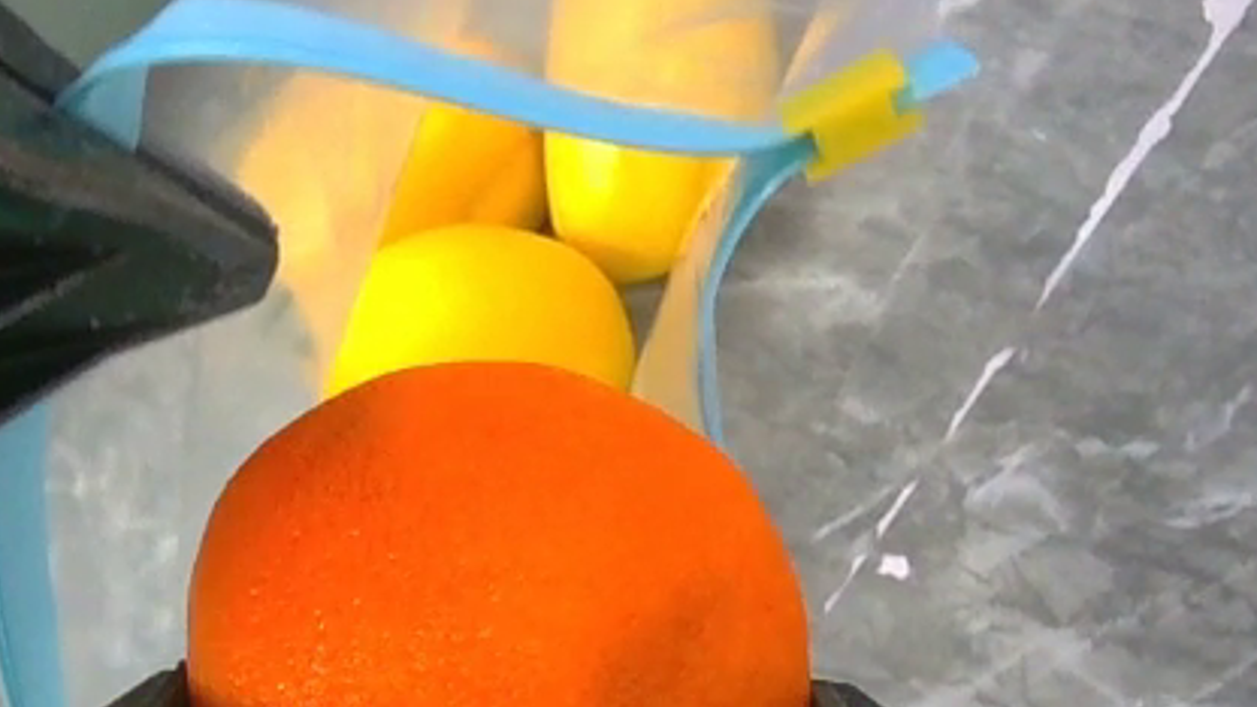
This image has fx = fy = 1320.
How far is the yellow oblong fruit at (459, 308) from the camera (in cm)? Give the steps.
True span: about 6.7 cm
Edges: (356, 310), (622, 305)
Span in the image = sqrt((622 - 356)^2 + (310 - 305)^2) = 266 px
Depth = focal length * true span / span in the image = 1320 * 6.7 / 266 = 33.2 cm
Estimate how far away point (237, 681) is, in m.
0.126
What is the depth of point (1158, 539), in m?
0.318
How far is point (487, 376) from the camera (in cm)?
13.9
